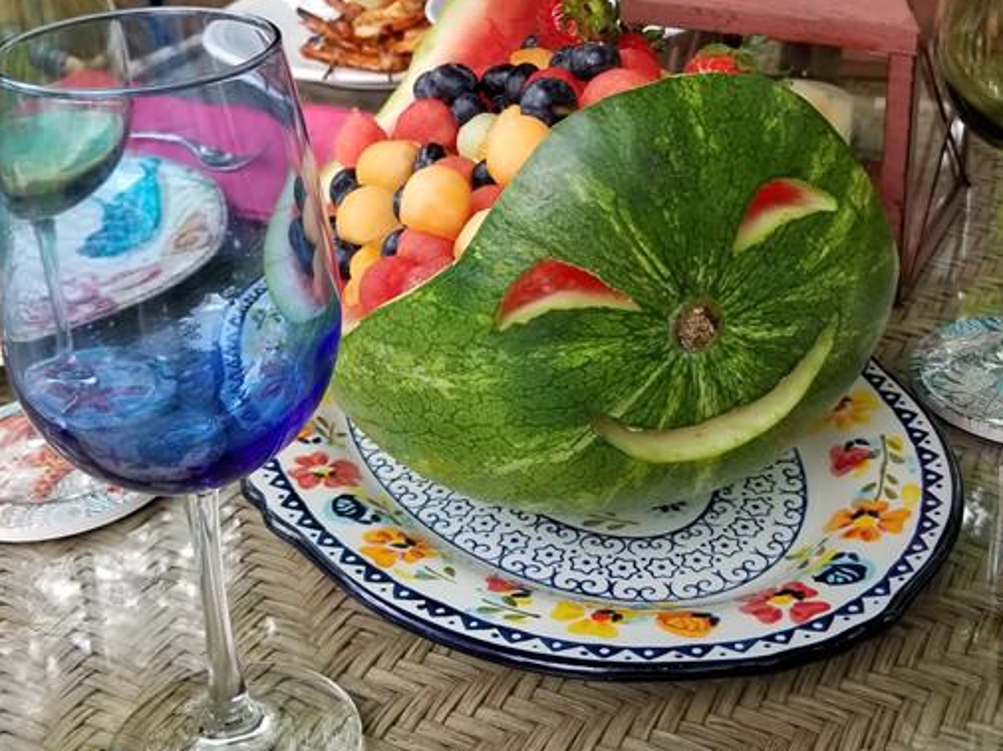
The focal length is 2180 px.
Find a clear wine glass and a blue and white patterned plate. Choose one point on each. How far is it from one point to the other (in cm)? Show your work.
Clear wine glass: at (173, 342), depth ≈ 73.4 cm
Blue and white patterned plate: at (638, 567), depth ≈ 81.4 cm
Gap across the image ≈ 18.4 cm
Depth gap = 81.4 − 73.4 = 8.0 cm
Total distance = √(gap across the image² + depth gap²) = √(18.4² + 8.0²) = 20.1 cm
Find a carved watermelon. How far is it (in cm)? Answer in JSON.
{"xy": [638, 304], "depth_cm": 77.9}
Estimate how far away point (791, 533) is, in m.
0.827
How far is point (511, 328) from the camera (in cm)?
77.2
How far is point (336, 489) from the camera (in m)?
0.851
